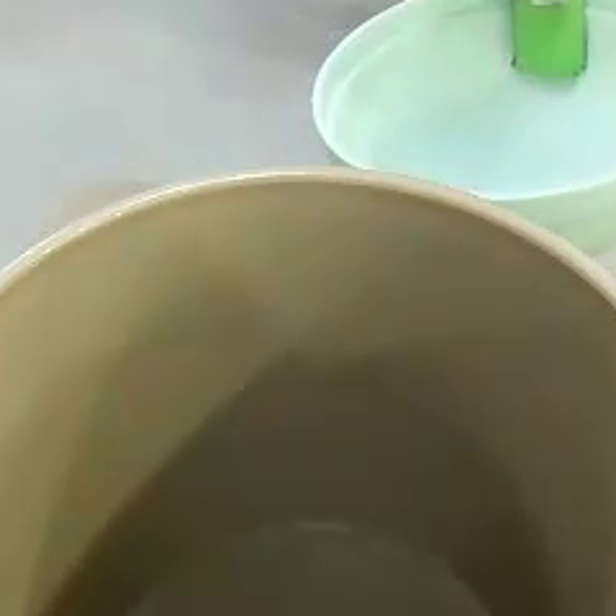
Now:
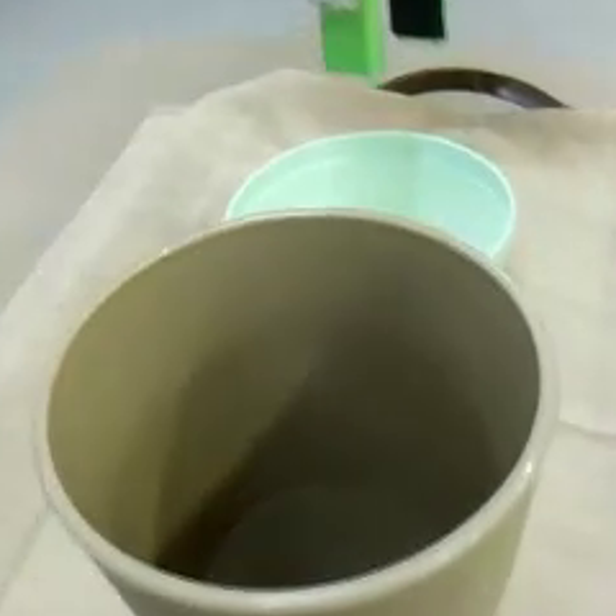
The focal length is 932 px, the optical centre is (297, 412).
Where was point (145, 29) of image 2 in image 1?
[68, 6]
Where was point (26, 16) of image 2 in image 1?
out of view
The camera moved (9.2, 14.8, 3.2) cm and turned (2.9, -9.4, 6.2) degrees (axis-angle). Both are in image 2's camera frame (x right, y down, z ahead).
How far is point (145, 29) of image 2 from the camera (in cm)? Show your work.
Same point in image 1: (68, 6)
Lens distortion: too large to triangulate
Estimated depth ≈ 263.2 cm
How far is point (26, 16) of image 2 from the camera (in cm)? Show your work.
Same point in image 1: out of view, so can't triangulate
Estimated depth ≈ 284.9 cm
